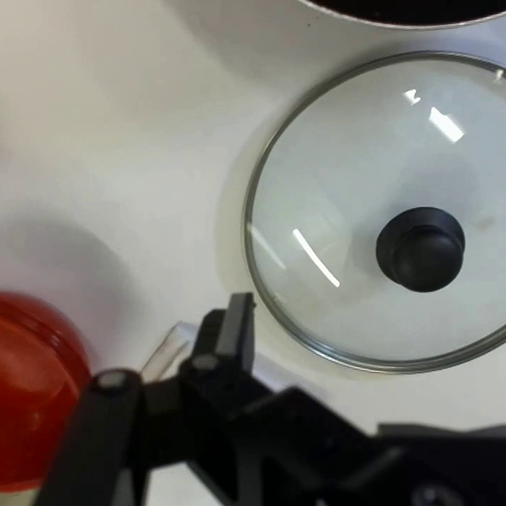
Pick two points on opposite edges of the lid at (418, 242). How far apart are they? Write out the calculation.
True size ~ 24.3 cm
Endpoints: (418, 53), (418, 371)
Size in the image = 371 - 53 = 318 px
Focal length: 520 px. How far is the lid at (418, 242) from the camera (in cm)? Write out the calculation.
Depth = focal length * true size / size in the image = 520 * 24.3 / 318 = 39.7 cm
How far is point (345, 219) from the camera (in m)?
0.374
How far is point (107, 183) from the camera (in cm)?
36.5
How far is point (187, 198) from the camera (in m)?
0.370
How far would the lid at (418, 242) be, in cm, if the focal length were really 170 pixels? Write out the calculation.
Depth = focal length * true size / size in the image = 170 * 24.3 / 318 = 13.0 cm
